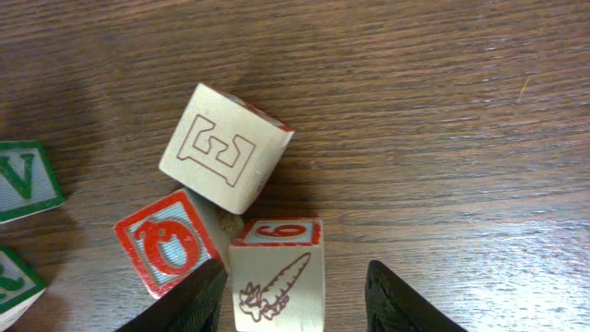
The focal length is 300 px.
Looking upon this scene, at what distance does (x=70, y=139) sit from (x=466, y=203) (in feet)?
0.55

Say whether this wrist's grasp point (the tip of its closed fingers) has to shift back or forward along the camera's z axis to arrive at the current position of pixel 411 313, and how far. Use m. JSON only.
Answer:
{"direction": "back", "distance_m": 0.033}

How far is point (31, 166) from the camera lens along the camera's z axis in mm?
123

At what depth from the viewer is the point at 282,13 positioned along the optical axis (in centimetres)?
11.4

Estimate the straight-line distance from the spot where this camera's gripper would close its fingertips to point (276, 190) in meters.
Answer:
0.04

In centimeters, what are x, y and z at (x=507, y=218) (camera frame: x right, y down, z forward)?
(8.3, 2.0, 11.4)

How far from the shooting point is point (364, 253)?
0.12m

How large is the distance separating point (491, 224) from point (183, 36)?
0.467 ft

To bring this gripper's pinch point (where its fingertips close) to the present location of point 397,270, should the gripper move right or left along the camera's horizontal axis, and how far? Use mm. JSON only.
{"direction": "right", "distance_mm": 43}

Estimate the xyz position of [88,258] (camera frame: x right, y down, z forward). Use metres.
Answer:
(-0.095, 0.044, 0.138)

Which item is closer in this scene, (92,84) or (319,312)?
(319,312)

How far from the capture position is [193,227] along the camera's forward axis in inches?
3.76

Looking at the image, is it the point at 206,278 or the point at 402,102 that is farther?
the point at 402,102

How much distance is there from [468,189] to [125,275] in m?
0.15

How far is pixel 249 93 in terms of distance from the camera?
11.9cm

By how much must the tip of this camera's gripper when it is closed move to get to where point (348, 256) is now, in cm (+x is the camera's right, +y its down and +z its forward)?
(2.4, 0.3, 2.8)

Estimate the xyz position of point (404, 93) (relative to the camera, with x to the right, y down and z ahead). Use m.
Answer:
(0.042, -0.027, 0.113)

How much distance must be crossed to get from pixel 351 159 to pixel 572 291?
0.324ft

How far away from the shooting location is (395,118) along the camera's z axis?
0.11 m

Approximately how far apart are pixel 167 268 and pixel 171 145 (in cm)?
4.1

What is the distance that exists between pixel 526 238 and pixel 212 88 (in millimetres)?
127

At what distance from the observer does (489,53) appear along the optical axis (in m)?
0.11

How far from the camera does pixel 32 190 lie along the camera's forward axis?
12.2cm

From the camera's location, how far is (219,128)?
9.0 cm
